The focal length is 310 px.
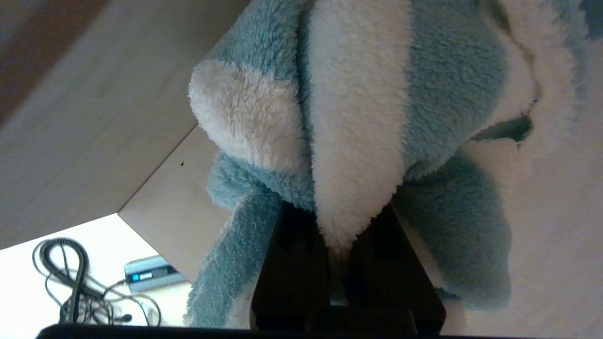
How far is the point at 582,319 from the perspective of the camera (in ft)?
0.867

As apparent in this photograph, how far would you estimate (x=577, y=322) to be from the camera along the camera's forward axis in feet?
0.867

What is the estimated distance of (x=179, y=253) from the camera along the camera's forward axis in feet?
0.844

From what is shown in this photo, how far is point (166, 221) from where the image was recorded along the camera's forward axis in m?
0.253

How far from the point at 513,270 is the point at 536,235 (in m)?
0.035

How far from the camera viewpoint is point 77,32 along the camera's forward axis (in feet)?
0.311

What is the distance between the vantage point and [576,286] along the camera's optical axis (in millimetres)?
262

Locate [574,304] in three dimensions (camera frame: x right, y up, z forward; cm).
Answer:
(23.7, -11.4, 26.3)

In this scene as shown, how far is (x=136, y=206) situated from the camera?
252mm

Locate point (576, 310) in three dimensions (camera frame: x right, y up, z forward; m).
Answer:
(0.239, -0.119, 0.264)

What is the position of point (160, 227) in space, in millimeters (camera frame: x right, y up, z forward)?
(-118, -45, 254)

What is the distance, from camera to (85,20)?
0.307 ft

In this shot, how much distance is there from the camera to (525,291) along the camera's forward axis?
26.3 centimetres

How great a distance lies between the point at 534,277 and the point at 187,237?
0.299 meters
